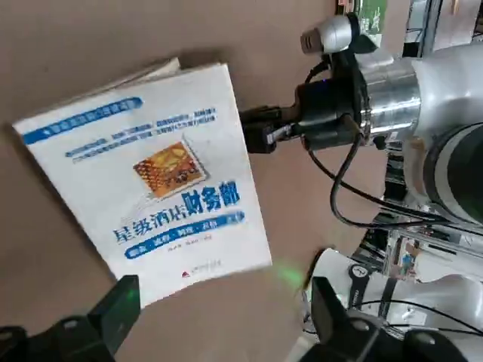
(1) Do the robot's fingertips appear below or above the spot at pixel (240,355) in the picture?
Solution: Above
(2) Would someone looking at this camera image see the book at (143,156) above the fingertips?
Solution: Yes
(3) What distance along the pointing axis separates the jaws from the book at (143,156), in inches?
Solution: About 4.0 inches
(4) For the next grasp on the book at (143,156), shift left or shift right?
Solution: Left
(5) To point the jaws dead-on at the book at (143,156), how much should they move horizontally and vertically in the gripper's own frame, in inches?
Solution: Left 3.1 inches, up 2.5 inches
